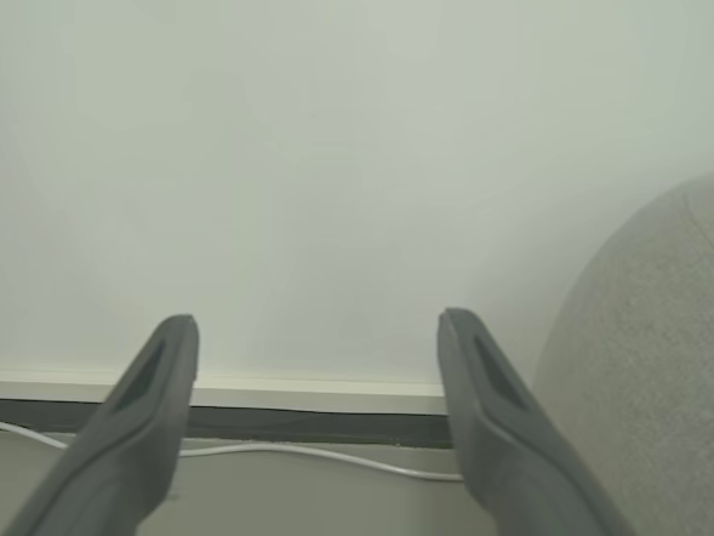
| camera depth of pixel <588, 279> (millimetres) | 310 |
| distance from camera to pixel <167, 220> (millimetres) | 462 |
| pixel <405, 212> distance from viewpoint (millimetres) | 451 |
